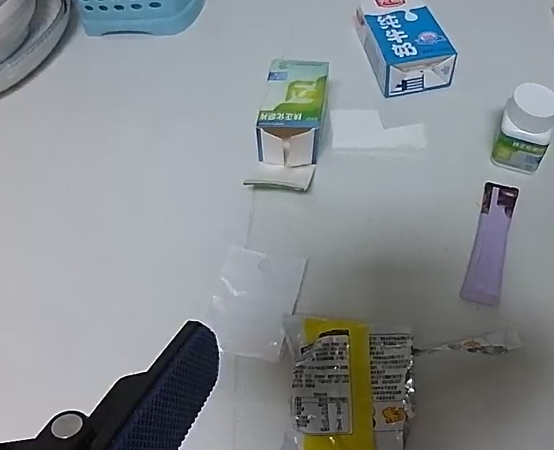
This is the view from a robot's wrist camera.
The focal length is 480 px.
**Question:** I want to know how far pixel (359, 363) is from the camera. Answer in centimeters. No need to be exact.
**Answer:** roughly 28 cm

**Question:** Check whether the distance from the camera to pixel (400, 17) exceeds 18 cm.
**Answer:** yep

**Question:** how far between pixel (28, 83) and pixel (538, 20)
Answer in centimeters. No need to be exact.
**Answer:** roughly 62 cm

**Question:** How far apart, point to point, are pixel (400, 17) and pixel (359, 363), in centimeters? No need to be exact.
**Answer:** roughly 32 cm

**Question:** What is the true 3D distance from pixel (201, 1) to pixel (38, 102), in centimeters? No need to be exact.
**Answer:** roughly 22 cm

